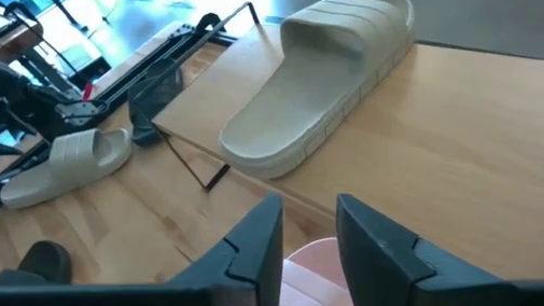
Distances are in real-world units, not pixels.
The vector from the spot at pixel (61, 162) to the spot at pixel (362, 142) has a length of 20.6 inches.
Measured from the camera, the spot at pixel (61, 162) is 23.4 inches away.
The range from the camera to the spot at pixel (357, 86) is 11.7 inches.
From where the picture was taken, the spot at pixel (362, 142) is about 11.3 inches away.
The spot at pixel (253, 227) has a depth from the camera of 3.1 inches.
The range from the camera to the spot at pixel (370, 12) is 12.0 inches.
The range from the camera to the spot at pixel (103, 39) is 142.5 inches.
